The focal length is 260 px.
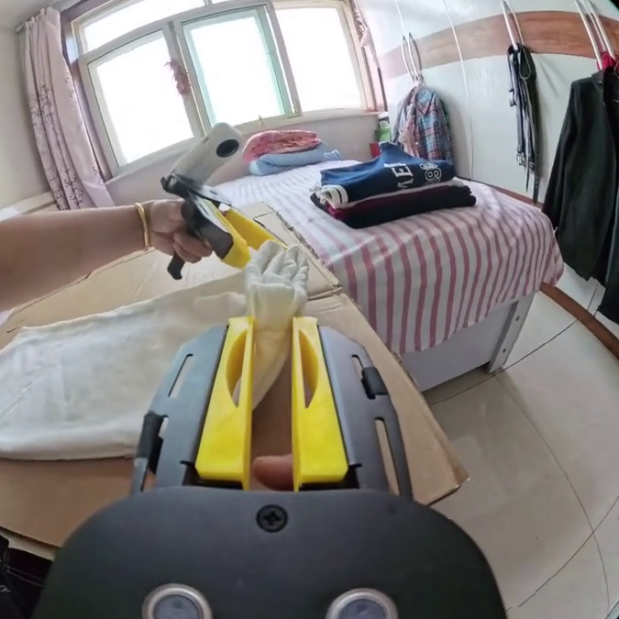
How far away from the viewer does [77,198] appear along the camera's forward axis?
88.71 inches

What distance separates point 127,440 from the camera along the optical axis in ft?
0.78

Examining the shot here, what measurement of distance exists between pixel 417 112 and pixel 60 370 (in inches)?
117.25

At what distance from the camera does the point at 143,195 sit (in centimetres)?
264.8

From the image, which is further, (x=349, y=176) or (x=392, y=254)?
(x=349, y=176)

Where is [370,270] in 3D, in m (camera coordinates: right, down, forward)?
(0.147, -0.094, 0.619)

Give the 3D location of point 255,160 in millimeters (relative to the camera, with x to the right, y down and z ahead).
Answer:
(-518, -1542, 2376)

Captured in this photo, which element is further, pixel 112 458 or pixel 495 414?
pixel 495 414

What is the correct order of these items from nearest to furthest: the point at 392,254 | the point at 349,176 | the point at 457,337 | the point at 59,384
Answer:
the point at 59,384
the point at 392,254
the point at 349,176
the point at 457,337

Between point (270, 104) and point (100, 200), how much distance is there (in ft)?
8.43

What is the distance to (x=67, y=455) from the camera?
216mm

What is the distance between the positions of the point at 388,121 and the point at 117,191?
356.8 cm

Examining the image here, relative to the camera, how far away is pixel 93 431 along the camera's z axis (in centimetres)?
24.6

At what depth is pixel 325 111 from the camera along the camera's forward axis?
3.00m

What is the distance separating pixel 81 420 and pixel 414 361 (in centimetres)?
103.6

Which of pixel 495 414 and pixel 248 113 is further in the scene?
pixel 248 113

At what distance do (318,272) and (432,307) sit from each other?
0.41 meters

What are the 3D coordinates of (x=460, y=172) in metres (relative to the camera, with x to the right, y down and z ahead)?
(1.432, -1.261, 2.020)

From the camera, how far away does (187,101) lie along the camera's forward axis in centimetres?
252.5

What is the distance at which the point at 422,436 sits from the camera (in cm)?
23.2

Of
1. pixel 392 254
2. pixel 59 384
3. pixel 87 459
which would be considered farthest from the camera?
pixel 392 254

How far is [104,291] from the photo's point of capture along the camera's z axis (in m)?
0.67

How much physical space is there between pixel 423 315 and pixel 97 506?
0.82 meters
